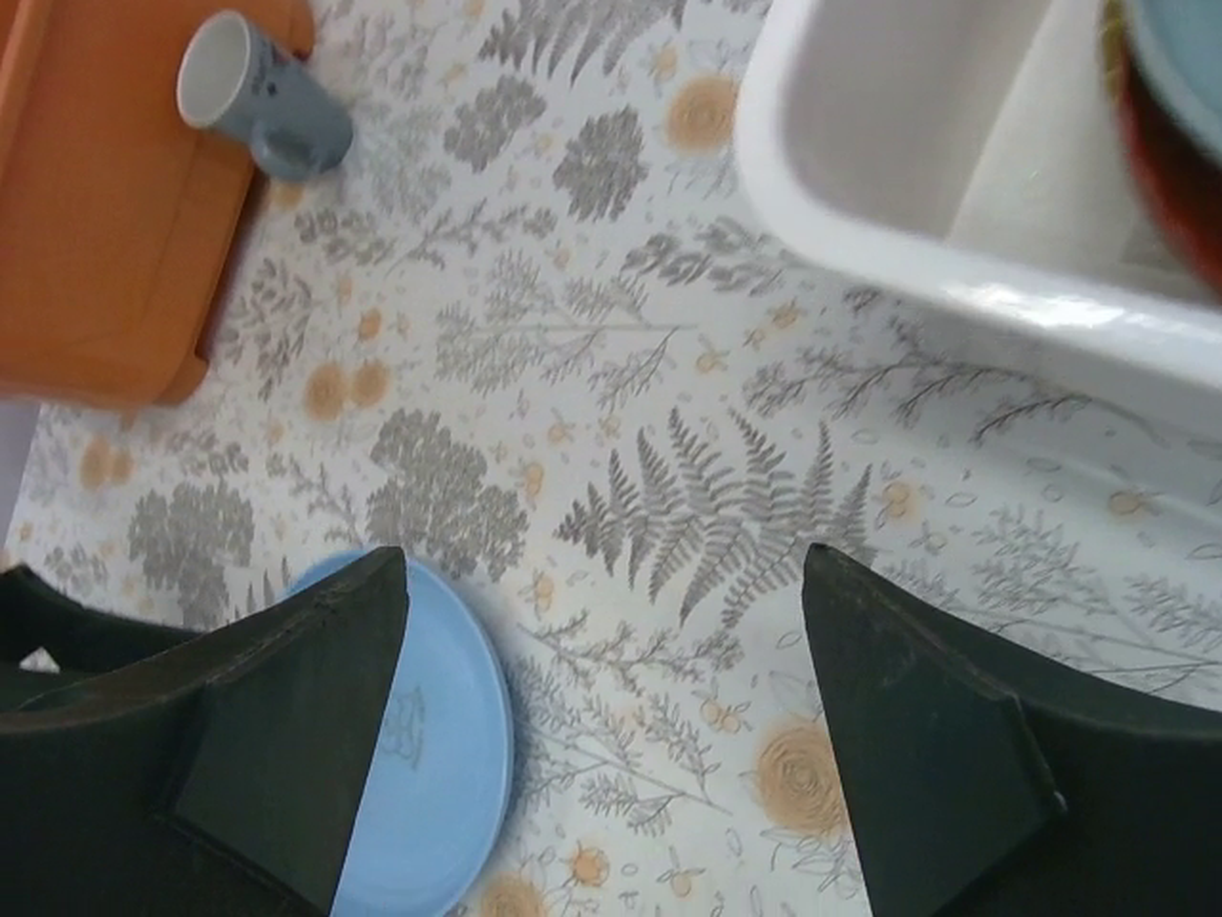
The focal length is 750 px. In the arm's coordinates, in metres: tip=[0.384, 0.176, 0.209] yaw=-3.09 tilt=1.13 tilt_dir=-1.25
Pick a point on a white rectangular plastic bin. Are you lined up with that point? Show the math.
White rectangular plastic bin: at (860, 134)
Going straight down, the gripper lands at: (835, 586)
Offset right in the image ≈ 0.044 m
Offset up in the image ≈ 0.117 m
Image right, in the arm's axes = (cos(yaw), sin(yaw)) = (cos(-3.09), sin(-3.09)) = (-0.999, -0.052)
Image up, in the arm's axes = (-sin(yaw), cos(yaw)) = (0.052, -0.999)
Move = offset right · image right + offset up · image up = 0.044 · (-0.999, -0.052) + 0.117 · (0.052, -0.999) = (-0.038, -0.119) m
Goal = tip + move = (0.384, 0.176) + (-0.038, -0.119) = (0.346, 0.057) m
Distance to move = √((-0.038)² + (-0.119)²) = 0.125 m
Lined up (within 0.02 m)? 0.125 ≥ 0.02, so no
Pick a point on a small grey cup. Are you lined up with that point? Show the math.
Small grey cup: at (264, 98)
Going straight down, the gripper lands at: (835, 586)
Offset right in the image ≈ -0.296 m
Offset up in the image ≈ 0.287 m
Image right, in the arm's axes = (cos(yaw), sin(yaw)) = (cos(-3.09), sin(-3.09)) = (-0.999, -0.052)
Image up, in the arm's axes = (-sin(yaw), cos(yaw)) = (0.052, -0.999)
Move = offset right · image right + offset up · image up = -0.296 · (-0.999, -0.052) + 0.287 · (0.052, -0.999) = (0.311, -0.271) m
Goal = tip + move = (0.384, 0.176) + (0.311, -0.271) = (0.695, -0.095) m
Distance to move = √(0.311² + (-0.271)²) = 0.413 m
Lined up (within 0.02 m)? 0.413 ≥ 0.02, so no
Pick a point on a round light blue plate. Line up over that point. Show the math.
Round light blue plate: at (436, 747)
Going straight down, the gripper lands at: (835, 586)
Offset right in the image ≈ -0.214 m
Offset up in the image ≈ -0.082 m
Image right, in the arm's axes = (cos(yaw), sin(yaw)) = (cos(-3.09), sin(-3.09)) = (-0.999, -0.052)
Image up, in the arm's axes = (-sin(yaw), cos(yaw)) = (0.052, -0.999)
Move = offset right · image right + offset up · image up = -0.214 · (-0.999, -0.052) + (-0.082) · (0.052, -0.999) = (0.210, 0.093) m
Goal = tip + move = (0.384, 0.176) + (0.210, 0.093) = (0.594, 0.269) m
Distance to move = √(0.210² + 0.093²) = 0.230 m
Lined up before the move (within 0.02 m)? 0.230 ≥ 0.02, so no
